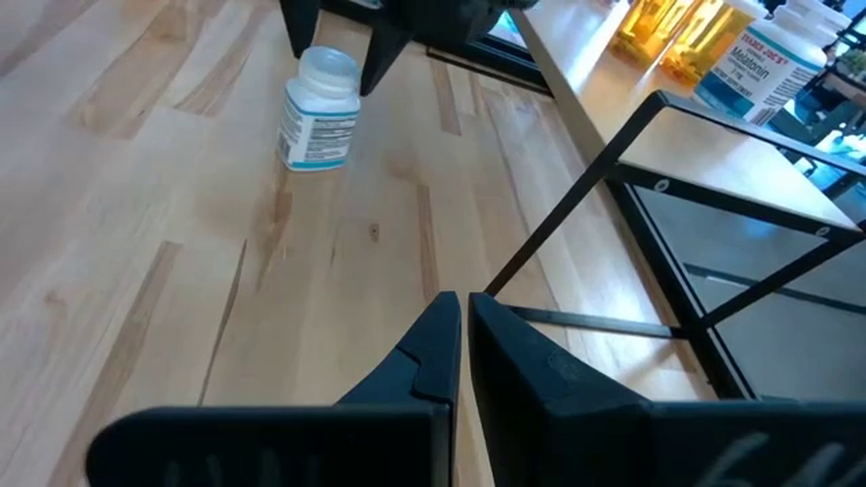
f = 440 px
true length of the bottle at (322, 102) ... 90mm
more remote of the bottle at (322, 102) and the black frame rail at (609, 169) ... the bottle
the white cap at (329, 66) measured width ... 38mm
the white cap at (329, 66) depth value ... 293mm
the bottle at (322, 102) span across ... 50mm
